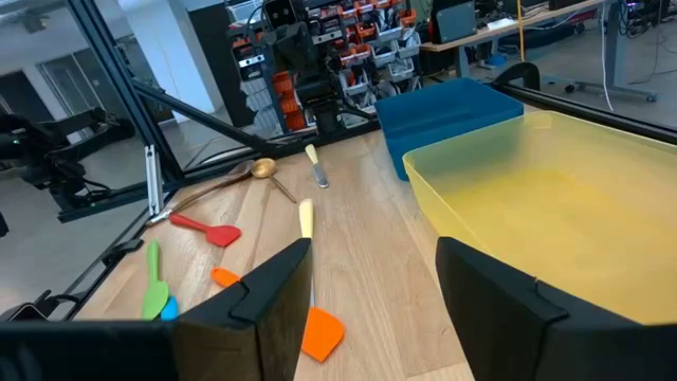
- To spot the green spoon seen at (156,296) near the beginning of an edge-to-edge sweep of the photo, should the sweep begin at the right or left edge?
= left
- Say someone nudges the red spoon seen at (222,234) straight away from the middle of the picture. Would it slide right or left?
= left
